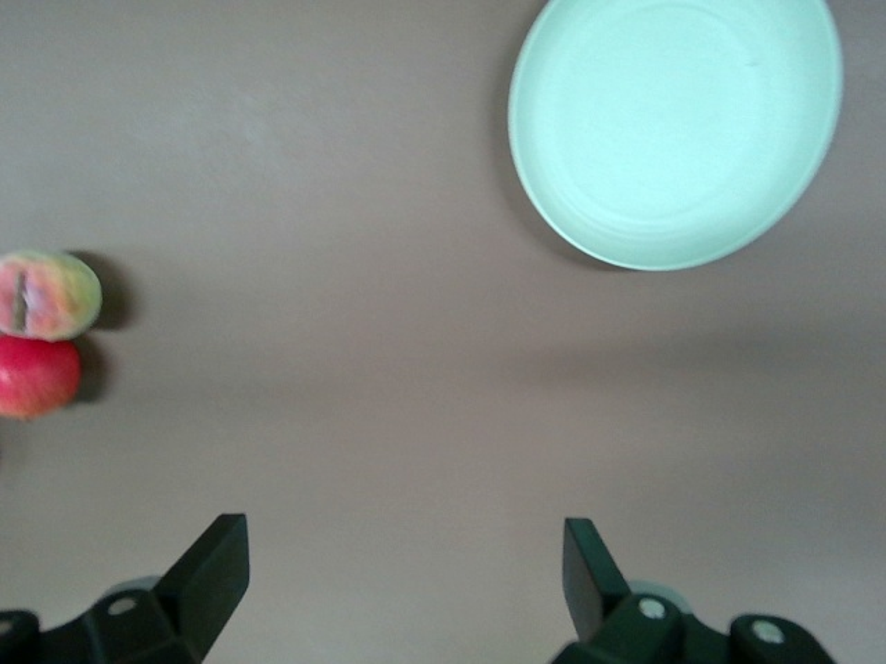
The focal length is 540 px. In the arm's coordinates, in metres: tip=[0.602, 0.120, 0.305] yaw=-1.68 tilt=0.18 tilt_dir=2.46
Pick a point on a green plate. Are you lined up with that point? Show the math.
Green plate: at (672, 123)
Going straight down, the gripper lands at: (464, 309)
Gap right in the picture ≈ 0.157 m
Gap up in the picture ≈ 0.146 m
Picture right, in the arm's axes = (cos(yaw), sin(yaw)) = (cos(-1.68), sin(-1.68)) = (-0.109, -0.994)
Picture up, in the arm's axes = (-sin(yaw), cos(yaw)) = (0.994, -0.109)
Move = gap right × picture right + gap up × picture up = 0.157 × (-0.109, -0.994) + 0.146 × (0.994, -0.109) = (0.128, -0.172) m
Goal = tip + move = (0.602, 0.120) + (0.128, -0.172) = (0.730, -0.052) m
Length of the move = √(0.128² + (-0.172)²) = 0.214 m
Lined up (within 0.02 m)? 0.214 ≥ 0.02, so no
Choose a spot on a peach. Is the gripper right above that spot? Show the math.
Peach: at (50, 291)
Going straight down, the gripper lands at: (464, 309)
Gap right in the picture ≈ -0.327 m
Gap up in the picture ≈ 0.026 m
Picture right, in the arm's axes = (cos(yaw), sin(yaw)) = (cos(-1.68), sin(-1.68)) = (-0.109, -0.994)
Picture up, in the arm's axes = (-sin(yaw), cos(yaw)) = (0.994, -0.109)
Move = gap right × picture right + gap up × picture up = -0.327 × (-0.109, -0.994) + 0.026 × (0.994, -0.109) = (0.061, 0.322) m
Goal = tip + move = (0.602, 0.120) + (0.061, 0.322) = (0.663, 0.442) m
Length of the move = √(0.061² + 0.322²) = 0.328 m
Lined up (within 0.02 m)? 0.328 ≥ 0.02, so no
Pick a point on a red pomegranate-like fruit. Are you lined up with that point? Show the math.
Red pomegranate-like fruit: at (38, 370)
Going straight down, the gripper lands at: (464, 309)
Gap right in the picture ≈ -0.359 m
Gap up in the picture ≈ -0.043 m
Picture right, in the arm's axes = (cos(yaw), sin(yaw)) = (cos(-1.68), sin(-1.68)) = (-0.109, -0.994)
Picture up, in the arm's axes = (-sin(yaw), cos(yaw)) = (0.994, -0.109)
Move = gap right × picture right + gap up × picture up = -0.359 × (-0.109, -0.994) + (-0.043) × (0.994, -0.109) = (-0.004, 0.362) m
Goal = tip + move = (0.602, 0.120) + (-0.004, 0.362) = (0.598, 0.482) m
Length of the move = √((-0.004)² + 0.362²) = 0.362 m
Lined up (within 0.02 m)? 0.362 ≥ 0.02, so no
